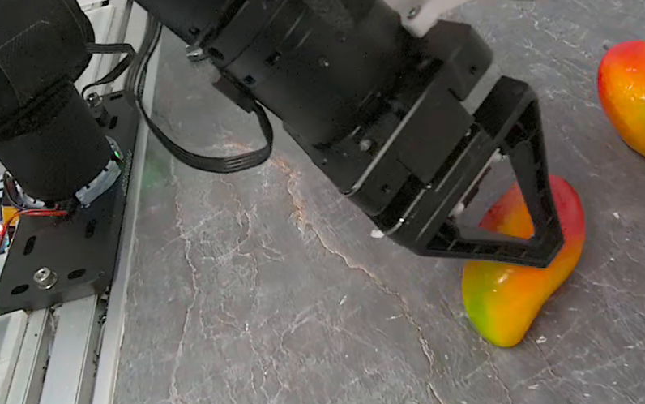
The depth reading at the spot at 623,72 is 0.298 meters.
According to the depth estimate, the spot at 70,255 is 0.355 meters from the camera.
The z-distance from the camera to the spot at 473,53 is 0.170 meters.
